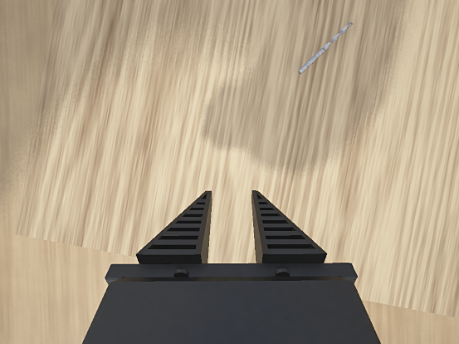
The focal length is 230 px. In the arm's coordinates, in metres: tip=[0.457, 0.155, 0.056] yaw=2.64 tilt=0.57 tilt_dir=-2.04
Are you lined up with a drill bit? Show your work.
Drill bit: pixel (323, 49)
Where the gripper would land: (232, 187)
Gap right in the picture ≈ 0.061 m
Gap up in the picture ≈ 0.095 m
Picture right, in the arm's axes = (cos(yaw), sin(yaw)) = (cos(2.64), sin(2.64)) = (-0.877, 0.481)
Picture up, in the arm's axes = (-sin(yaw), cos(yaw)) = (-0.481, -0.877)
Move = gap right × picture right + gap up × picture up = 0.061 × (-0.877, 0.481) + 0.095 × (-0.481, -0.877) = (-0.099, -0.054) m
New position = tip + move = (0.457, 0.155) + (-0.099, -0.054) = (0.358, 0.101) m
Distance to move = √((-0.099)² + (-0.054)²) = 0.113 m
Lined up (within 0.02 m)? 0.113 ≥ 0.02, so no
